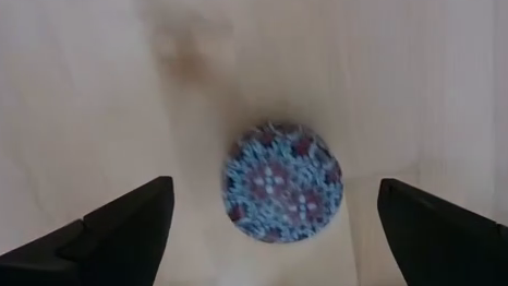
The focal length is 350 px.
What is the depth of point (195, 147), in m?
0.208
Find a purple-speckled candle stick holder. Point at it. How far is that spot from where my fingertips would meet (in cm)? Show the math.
Where the fingertips would meet: pixel (274, 193), depth ≈ 11.0 cm
Purple-speckled candle stick holder: pixel (279, 182), depth ≈ 17.1 cm
Ahead = object depth − fingertip depth = 17.1 − 11.0 = 6.1 cm
Right of the fingertips ≈ 0.8 cm
Down from the fingertips ≈ 0.6 cm
Total distance = √(ahead² + right² + down²) = √(6.1² + 0.8² + 0.6²) = 6.2 cm
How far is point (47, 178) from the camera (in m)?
0.210
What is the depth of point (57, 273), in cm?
5.2
